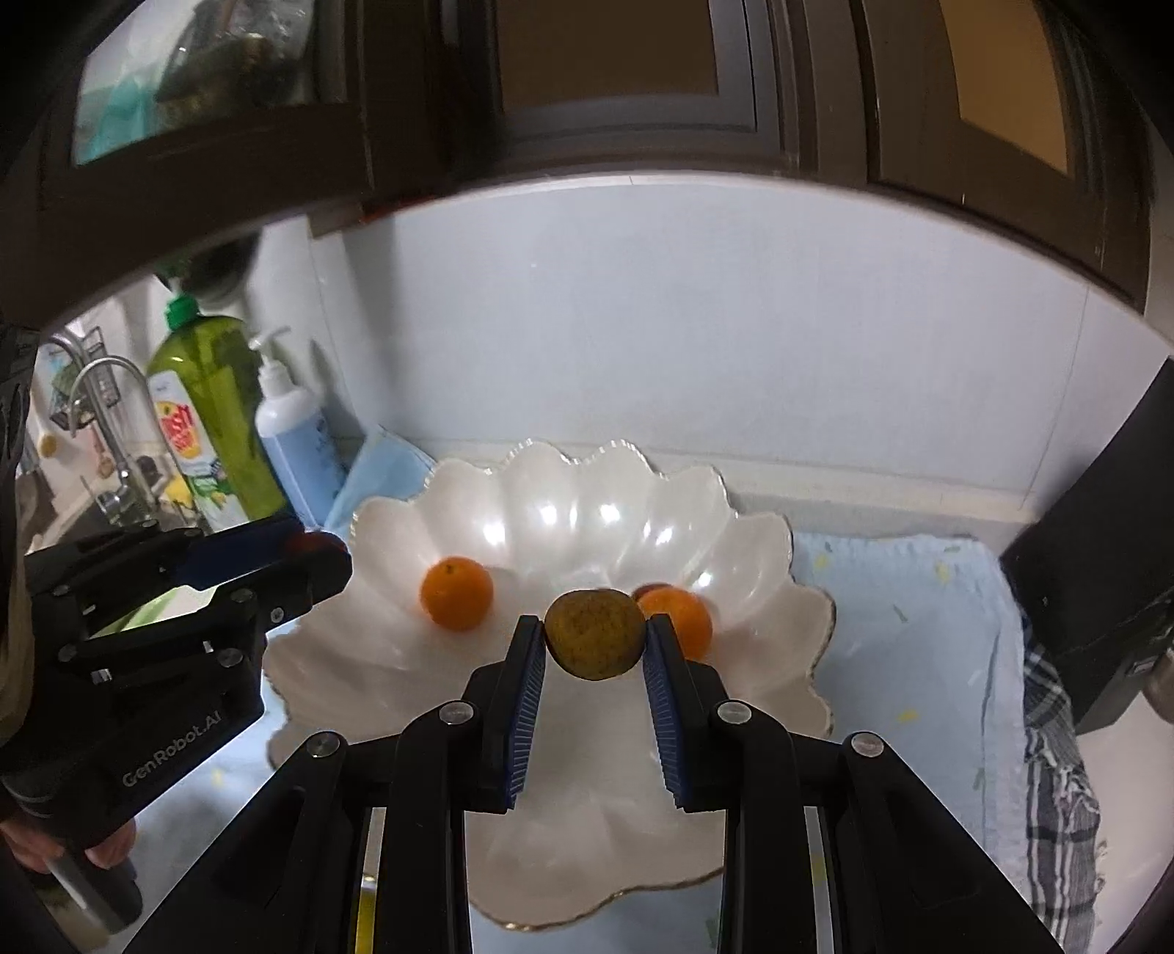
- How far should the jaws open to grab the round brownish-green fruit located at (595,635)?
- 26 mm
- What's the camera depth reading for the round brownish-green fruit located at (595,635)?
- 108 mm
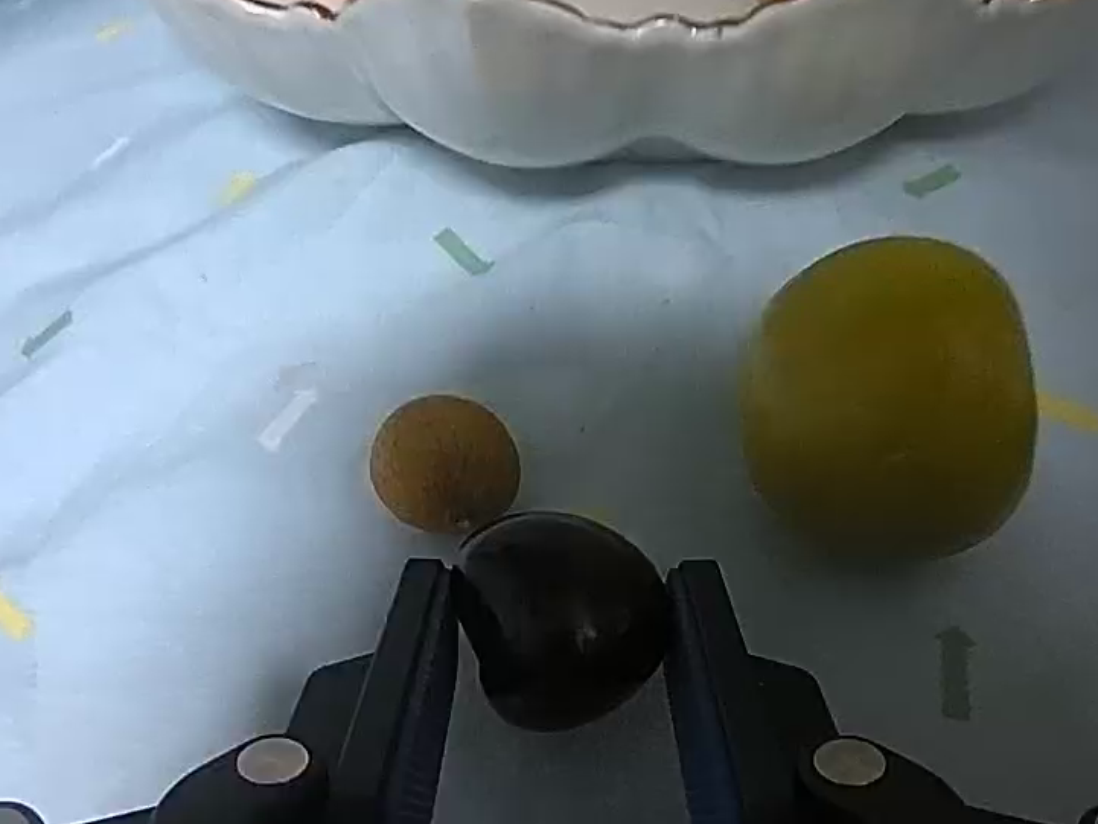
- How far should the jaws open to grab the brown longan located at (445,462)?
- 23 mm
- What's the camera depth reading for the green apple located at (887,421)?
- 113 mm
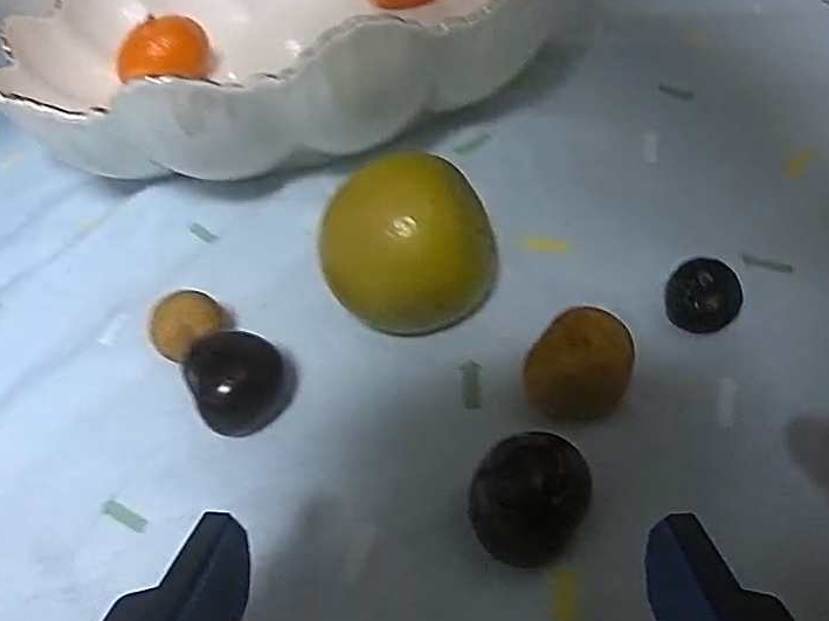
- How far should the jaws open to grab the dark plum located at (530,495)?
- 24 mm
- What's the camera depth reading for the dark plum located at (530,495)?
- 142 mm
